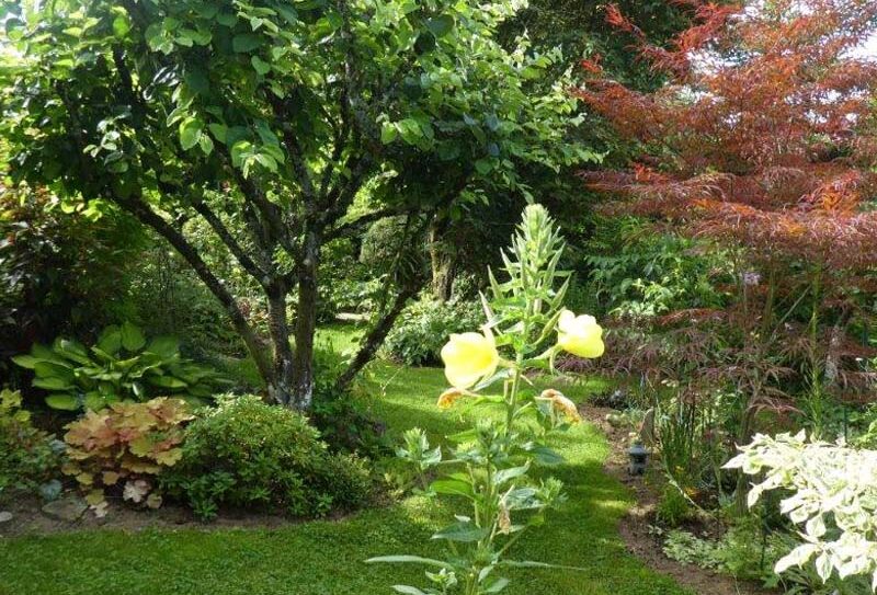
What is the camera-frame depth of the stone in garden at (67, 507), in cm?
358.0
